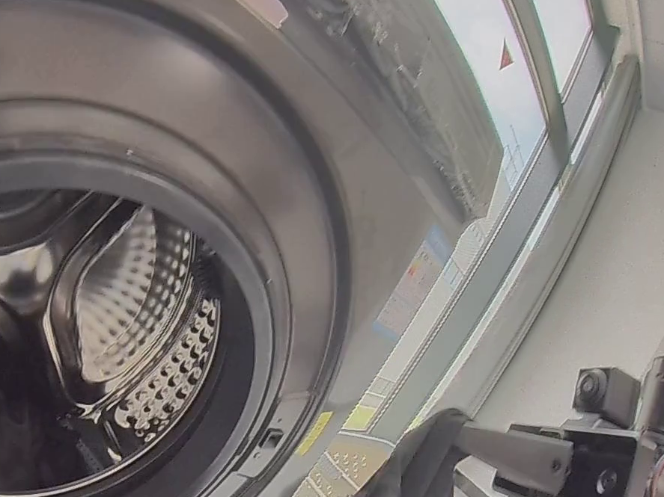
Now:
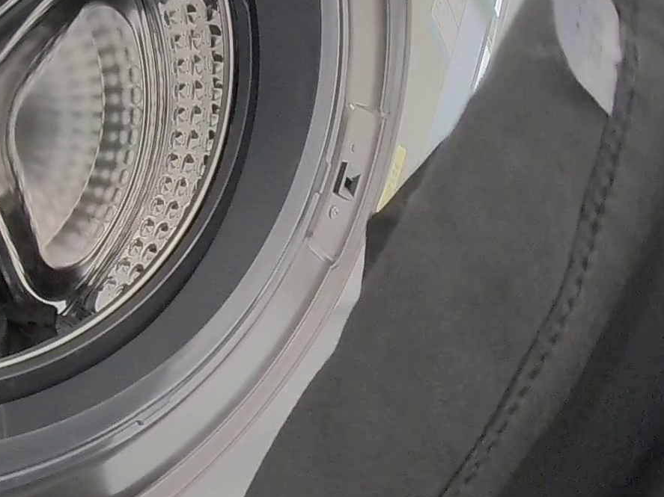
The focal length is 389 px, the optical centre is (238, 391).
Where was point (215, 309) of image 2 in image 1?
out of view
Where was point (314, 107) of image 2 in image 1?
[244, 410]
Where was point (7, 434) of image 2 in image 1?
out of view
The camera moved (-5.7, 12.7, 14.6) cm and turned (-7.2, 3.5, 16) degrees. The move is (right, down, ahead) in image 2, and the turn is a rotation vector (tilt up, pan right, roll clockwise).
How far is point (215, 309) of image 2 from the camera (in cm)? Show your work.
In image 1: out of view, so can't triangulate
Depth by eye ≈ 20.8 cm
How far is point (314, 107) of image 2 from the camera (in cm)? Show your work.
In image 1: (244, 410)
Lens distortion: too large to triangulate
Depth by eye ≈ 17.6 cm
